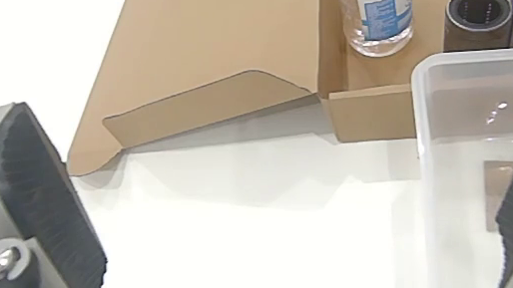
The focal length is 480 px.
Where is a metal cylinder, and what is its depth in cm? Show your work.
Pixel: (476, 22)
Edge pixels: (445, 19), (511, 19)
Apparent size = 511 - 445 = 66 px
Real size ≈ 4.9 cm
Distance from the camera = focal length * real size / apparent size = 480 * 4.9 / 66 = 35.6 cm
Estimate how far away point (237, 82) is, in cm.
36.5
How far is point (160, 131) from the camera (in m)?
0.421
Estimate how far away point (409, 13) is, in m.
0.430
